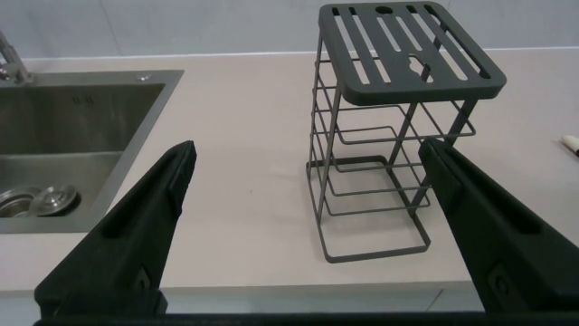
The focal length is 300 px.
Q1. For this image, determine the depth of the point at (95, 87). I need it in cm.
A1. Around 61.3 cm

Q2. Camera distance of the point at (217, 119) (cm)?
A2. Around 52.1 cm

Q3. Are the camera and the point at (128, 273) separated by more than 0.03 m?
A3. Yes

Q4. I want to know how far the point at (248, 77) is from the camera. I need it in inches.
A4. Around 24.9 in

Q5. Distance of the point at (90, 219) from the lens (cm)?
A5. Around 36.7 cm

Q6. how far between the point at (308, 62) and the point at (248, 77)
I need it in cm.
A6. Around 15.2 cm

